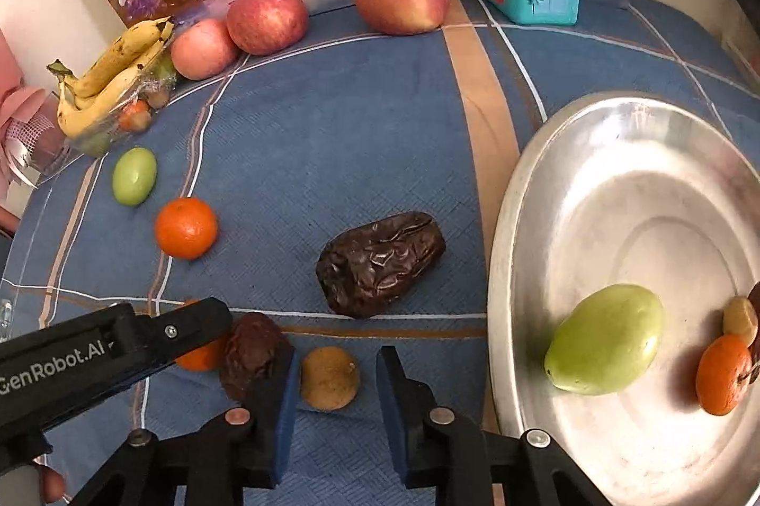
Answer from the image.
**Determine whether the green fruit at (134, 174) or the small brown round fruit at (329, 370) is closer to the camera.**
The small brown round fruit is closest.

**Would you mind estimating how wide the wrinkled dried date at (373, 263) is, in centimetres?**
It measures about 3.3 cm.

**Estimate depth: the wrinkled dried date at (373, 263). Measure in centimetres.**
Around 12.0 cm.

**Measure the wrinkled dried date at (373, 263) for me, longest side. Measure in centimetres.**
I'd put the wrinkled dried date at (373, 263) at 5.3 cm.

